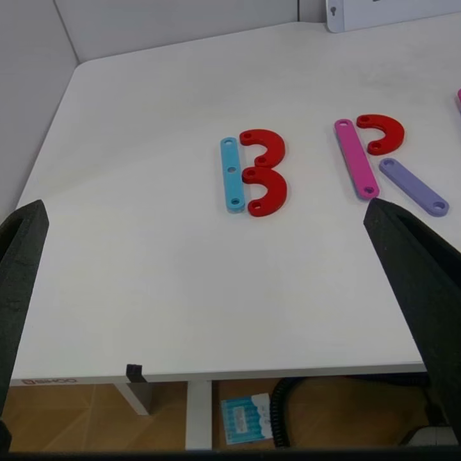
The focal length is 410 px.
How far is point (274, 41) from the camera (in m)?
0.66
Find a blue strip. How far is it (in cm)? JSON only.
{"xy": [229, 151], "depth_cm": 48.1}
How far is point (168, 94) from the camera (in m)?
0.62
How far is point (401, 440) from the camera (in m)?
0.78
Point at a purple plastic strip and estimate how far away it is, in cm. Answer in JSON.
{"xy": [426, 197], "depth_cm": 38.8}
